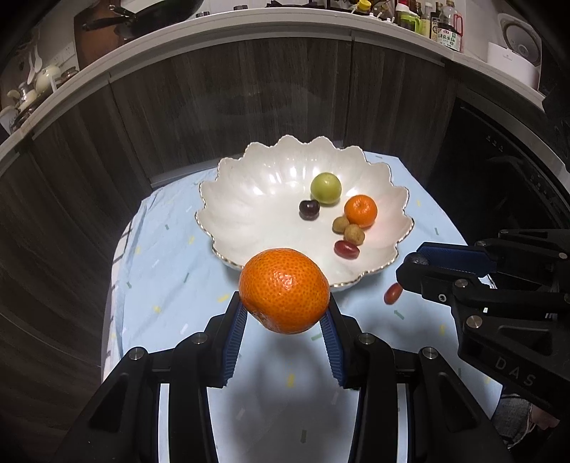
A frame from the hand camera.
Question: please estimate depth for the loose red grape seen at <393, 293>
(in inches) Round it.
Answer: Roughly 9 in from the viewpoint.

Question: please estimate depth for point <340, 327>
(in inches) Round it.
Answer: Roughly 3 in from the viewpoint.

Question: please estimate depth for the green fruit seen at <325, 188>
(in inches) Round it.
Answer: Roughly 12 in from the viewpoint.

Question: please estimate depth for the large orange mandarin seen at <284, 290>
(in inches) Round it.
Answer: Roughly 4 in from the viewpoint.

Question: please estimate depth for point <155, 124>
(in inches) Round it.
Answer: Roughly 16 in from the viewpoint.

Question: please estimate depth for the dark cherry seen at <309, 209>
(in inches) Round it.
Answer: Roughly 12 in from the viewpoint.

